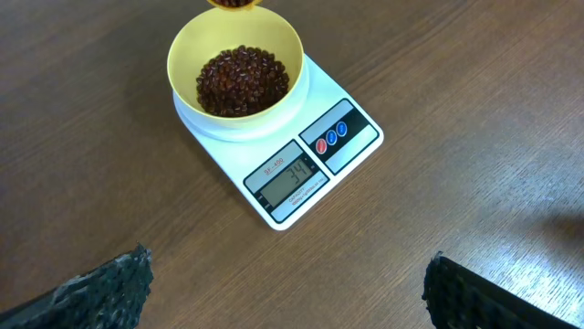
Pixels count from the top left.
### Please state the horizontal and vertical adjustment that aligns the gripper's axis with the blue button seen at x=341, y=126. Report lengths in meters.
right: 0.052 m and down: 0.028 m

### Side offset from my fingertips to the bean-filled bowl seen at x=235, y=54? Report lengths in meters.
left: 0.057 m

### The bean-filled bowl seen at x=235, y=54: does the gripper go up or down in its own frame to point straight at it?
up

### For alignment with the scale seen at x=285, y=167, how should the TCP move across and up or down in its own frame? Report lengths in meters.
left: 0.007 m and down: 0.059 m

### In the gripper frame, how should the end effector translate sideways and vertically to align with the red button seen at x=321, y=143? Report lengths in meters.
right: 0.030 m and down: 0.041 m

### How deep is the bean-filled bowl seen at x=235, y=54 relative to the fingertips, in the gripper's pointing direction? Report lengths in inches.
9.8 in

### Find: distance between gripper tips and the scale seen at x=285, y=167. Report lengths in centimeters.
20.1 cm

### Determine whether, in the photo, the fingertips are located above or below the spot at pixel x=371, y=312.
above

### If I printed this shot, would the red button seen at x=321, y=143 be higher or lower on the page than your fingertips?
higher

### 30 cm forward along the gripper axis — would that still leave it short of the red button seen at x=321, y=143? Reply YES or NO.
NO

